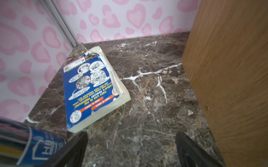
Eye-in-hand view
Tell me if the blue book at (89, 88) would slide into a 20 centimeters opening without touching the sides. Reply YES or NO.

YES

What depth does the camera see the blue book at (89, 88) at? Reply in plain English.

The depth is 21.2 centimeters.

